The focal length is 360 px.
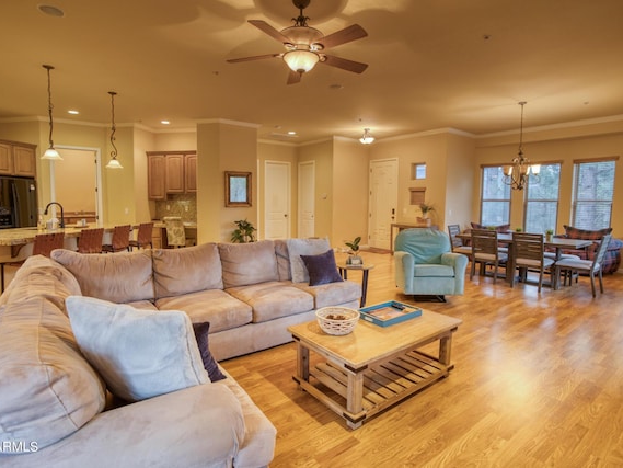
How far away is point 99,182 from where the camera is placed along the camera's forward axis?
7340mm

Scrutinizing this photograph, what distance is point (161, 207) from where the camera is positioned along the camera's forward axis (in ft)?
26.8

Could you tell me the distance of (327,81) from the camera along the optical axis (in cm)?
465

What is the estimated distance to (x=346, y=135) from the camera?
8.68 metres

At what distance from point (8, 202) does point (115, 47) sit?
14.2 ft

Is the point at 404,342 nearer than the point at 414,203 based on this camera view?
Yes

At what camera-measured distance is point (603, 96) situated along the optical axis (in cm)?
530

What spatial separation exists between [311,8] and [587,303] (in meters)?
4.98

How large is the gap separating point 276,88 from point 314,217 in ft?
16.1

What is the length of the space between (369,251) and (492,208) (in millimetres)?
3016

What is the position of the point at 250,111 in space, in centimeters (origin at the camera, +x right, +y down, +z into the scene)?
(-107, -213, 627)

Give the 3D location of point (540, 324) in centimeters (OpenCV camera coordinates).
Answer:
(252, 100, 400)

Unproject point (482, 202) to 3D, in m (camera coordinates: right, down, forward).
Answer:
(4.02, -0.75, 8.54)

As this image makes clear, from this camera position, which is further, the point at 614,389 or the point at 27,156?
the point at 27,156

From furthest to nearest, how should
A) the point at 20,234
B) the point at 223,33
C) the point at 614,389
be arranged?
the point at 20,234 > the point at 223,33 > the point at 614,389

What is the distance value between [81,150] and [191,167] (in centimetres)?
209

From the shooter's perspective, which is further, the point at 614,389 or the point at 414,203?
the point at 414,203

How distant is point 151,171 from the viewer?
25.4 feet

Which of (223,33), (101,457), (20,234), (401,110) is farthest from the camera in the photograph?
(401,110)

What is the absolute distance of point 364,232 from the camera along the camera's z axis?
9.59 metres

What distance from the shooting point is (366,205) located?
9.60 meters

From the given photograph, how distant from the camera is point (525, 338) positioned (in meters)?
3.62

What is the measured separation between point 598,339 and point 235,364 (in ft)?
11.6
